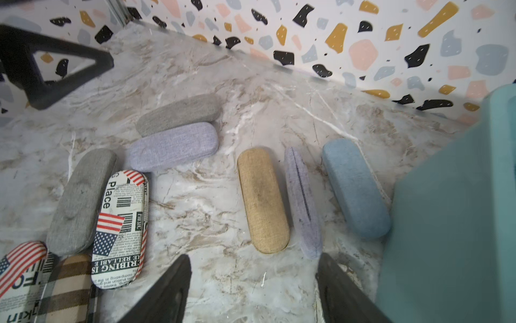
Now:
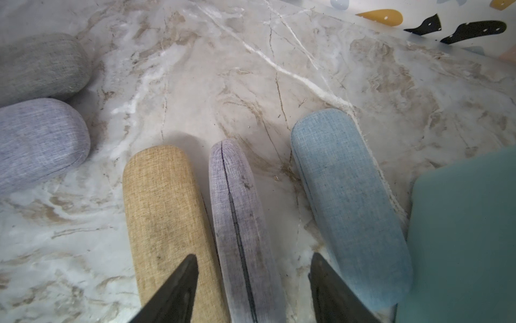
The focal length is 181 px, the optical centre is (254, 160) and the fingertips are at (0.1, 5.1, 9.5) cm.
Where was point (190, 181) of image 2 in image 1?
[271, 164]
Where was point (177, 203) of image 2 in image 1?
[266, 173]
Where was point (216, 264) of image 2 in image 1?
[284, 202]
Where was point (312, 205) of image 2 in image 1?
[333, 186]
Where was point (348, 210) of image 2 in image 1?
[353, 184]
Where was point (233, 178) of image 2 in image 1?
[298, 160]
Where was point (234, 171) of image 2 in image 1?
[298, 156]
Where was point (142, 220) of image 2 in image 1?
[250, 178]
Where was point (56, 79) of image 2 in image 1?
[209, 114]
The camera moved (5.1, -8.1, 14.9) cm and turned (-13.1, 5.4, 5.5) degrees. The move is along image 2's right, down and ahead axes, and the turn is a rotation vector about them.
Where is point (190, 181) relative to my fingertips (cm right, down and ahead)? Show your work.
Same point in image 1: (271, 164)
Lens distortion: small
Corrected for the turn = (271, 164) rotated by (13.1, -5.4, -5.5) degrees = (252, 121)
Parallax in x = 252 - 190 = 62 px
Pixels from centre = 252 - 254 = -2 px
Depth = (focal length · move right - pixels from centre · move ahead) / parallax = (181 · 5.1 - (-2) · 14.9) / 62 = (923.1 - (-29.8)) / 62 = 952.9 / 62 = 15.4 cm
Right of the camera ≈ -5.4 cm
Down from the camera ≈ 1.6 cm
Offset = (right, down, depth) - fingertips = (-5.4, 1.6, 15.4) - (0.1, 5.1, 9.5) = (-5.5, -3.5, 5.9) cm
Between the fingers? no
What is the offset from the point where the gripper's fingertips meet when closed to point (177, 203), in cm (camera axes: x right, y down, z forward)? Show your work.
Same point in image 1: (266, 173)
Lens distortion: small
Corrected for the turn = (266, 173) rotated by (13.1, -5.4, -5.5) degrees = (248, 131)
Parallax in y = 131 - 203 = -72 px
Pixels from centre = 131 - 160 = -29 px
Depth = (focal length · move down - pixels from centre · move ahead) / parallax = (181 · (-8.1) - (-29) · 14.9) / (-72) = (-1466.1 - (-432.1)) / (-72) = -1034 / (-72) = 14.4 cm
Right of the camera ≈ -6.1 cm
Down from the camera ≈ 3.1 cm
Offset = (right, down, depth) - fingertips = (-6.1, 3.1, 14.4) - (0.1, 5.1, 9.5) = (-6.2, -2.0, 4.9) cm
Between the fingers? no
